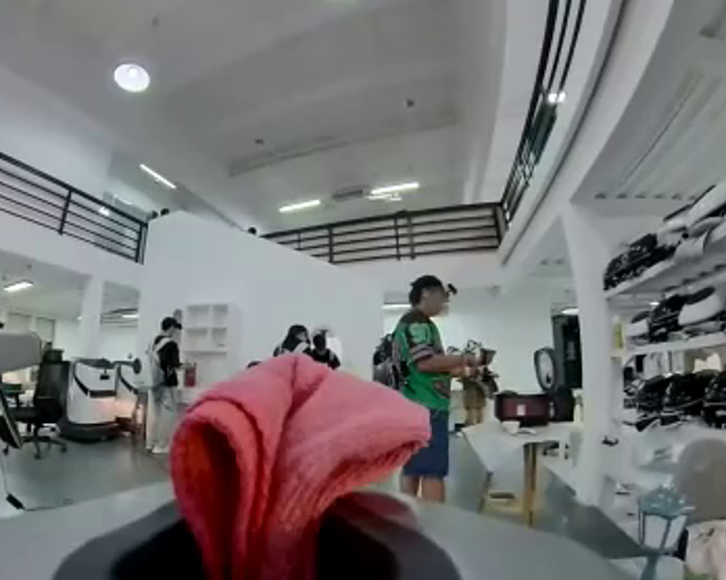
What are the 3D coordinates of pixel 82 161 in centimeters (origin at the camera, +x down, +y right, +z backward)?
(-237.6, -454.5, -376.7)

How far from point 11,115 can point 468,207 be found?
709.9cm

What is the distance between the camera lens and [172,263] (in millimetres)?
3758

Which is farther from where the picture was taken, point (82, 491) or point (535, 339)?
point (535, 339)

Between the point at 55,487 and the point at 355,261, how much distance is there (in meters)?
4.600

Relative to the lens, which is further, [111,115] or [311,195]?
[311,195]

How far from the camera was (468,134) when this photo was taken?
571.1cm

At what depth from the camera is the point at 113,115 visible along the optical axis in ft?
12.842

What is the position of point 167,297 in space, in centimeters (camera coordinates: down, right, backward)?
(6.1, -258.2, -364.3)

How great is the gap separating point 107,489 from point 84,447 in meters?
1.195

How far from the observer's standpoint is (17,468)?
1245 millimetres

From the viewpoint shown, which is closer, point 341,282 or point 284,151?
point 341,282

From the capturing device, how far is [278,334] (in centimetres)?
344.2

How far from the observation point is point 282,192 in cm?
689.4

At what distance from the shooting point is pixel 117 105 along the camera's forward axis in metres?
3.764

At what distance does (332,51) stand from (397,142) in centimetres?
217.4

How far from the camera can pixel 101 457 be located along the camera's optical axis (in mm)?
1997

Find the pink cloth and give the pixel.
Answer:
(280, 485)
